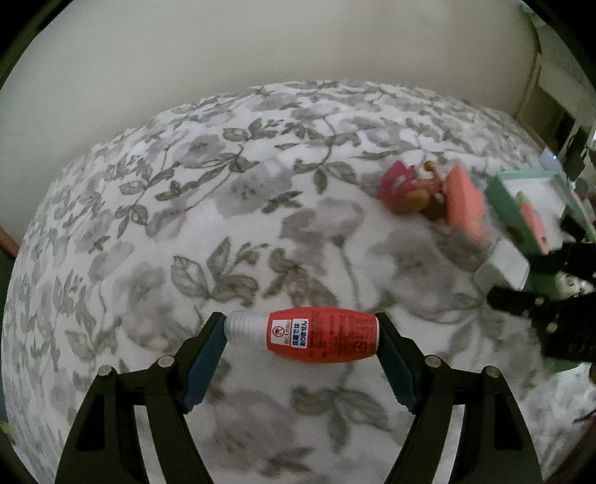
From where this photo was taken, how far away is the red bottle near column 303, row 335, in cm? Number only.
9.9

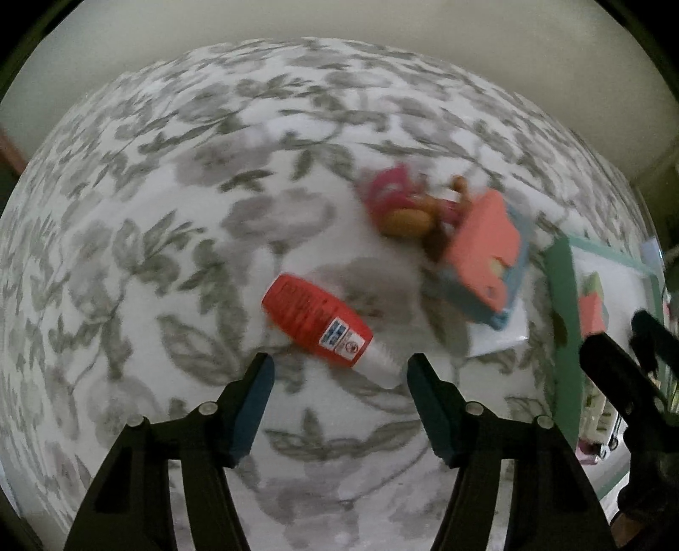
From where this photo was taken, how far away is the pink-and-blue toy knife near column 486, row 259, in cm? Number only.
9.9

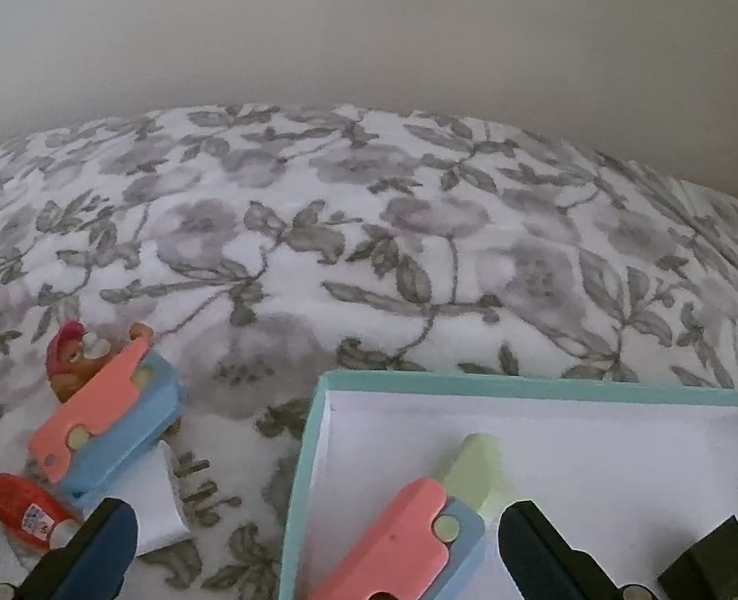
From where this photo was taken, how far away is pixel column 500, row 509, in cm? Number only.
16.2

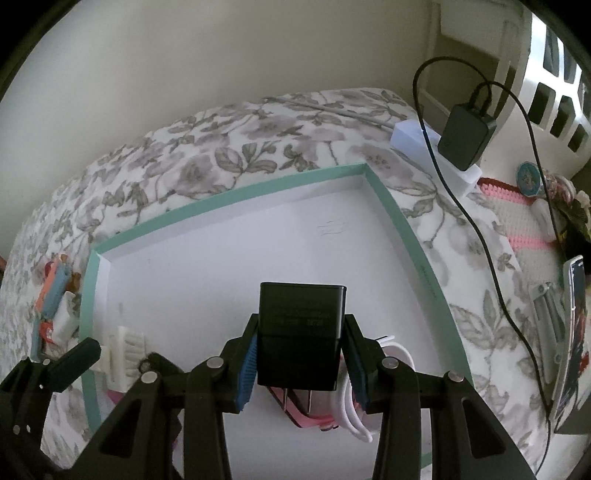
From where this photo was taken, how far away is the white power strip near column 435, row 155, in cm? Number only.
19.4

